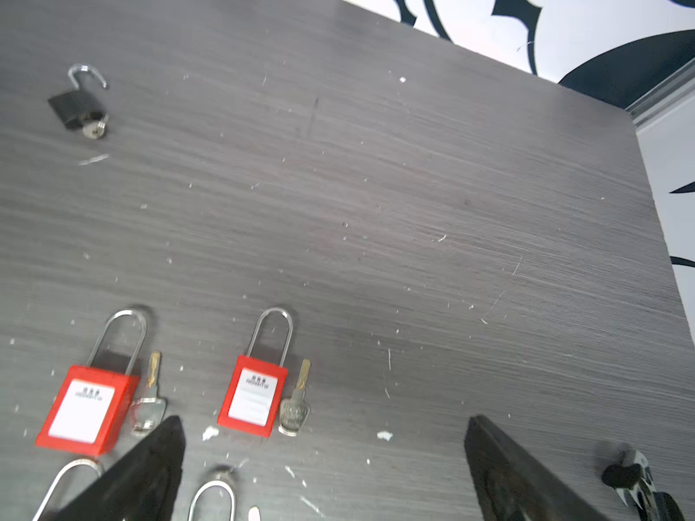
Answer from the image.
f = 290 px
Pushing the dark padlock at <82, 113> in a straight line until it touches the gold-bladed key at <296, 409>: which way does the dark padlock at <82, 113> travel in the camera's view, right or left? right
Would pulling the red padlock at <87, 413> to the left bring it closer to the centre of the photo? no
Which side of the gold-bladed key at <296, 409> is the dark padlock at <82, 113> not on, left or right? right
